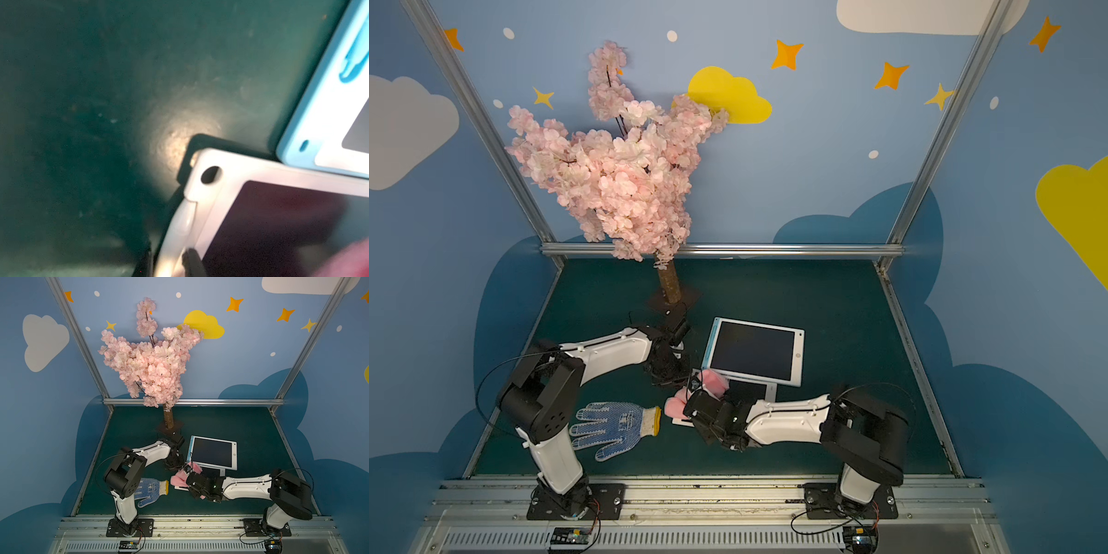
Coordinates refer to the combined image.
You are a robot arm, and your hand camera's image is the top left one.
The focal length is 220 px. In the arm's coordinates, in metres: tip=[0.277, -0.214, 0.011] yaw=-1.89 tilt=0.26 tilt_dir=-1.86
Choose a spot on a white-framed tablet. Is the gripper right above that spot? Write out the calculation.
White-framed tablet: pixel (268, 222)
Where the gripper would land: (171, 237)
Error right in the picture: about 0.043 m
Error up in the picture: about 0.004 m
Picture right, in the arm's axes = (cos(yaw), sin(yaw)) = (cos(-1.89), sin(-1.89)) = (-0.314, -0.949)
Picture up, in the arm's axes = (-sin(yaw), cos(yaw)) = (0.949, -0.314)
Move = error right * picture right + error up * picture up = 0.043 * (-0.314, -0.949) + 0.004 * (0.949, -0.314) = (-0.010, -0.042) m
Goal = tip + move = (0.277, -0.214) + (-0.010, -0.042) = (0.267, -0.256) m
Length of the move = sqrt((-0.010)^2 + (-0.042)^2) = 0.043 m
Lined up (within 0.02 m)? 0.043 >= 0.02, so no
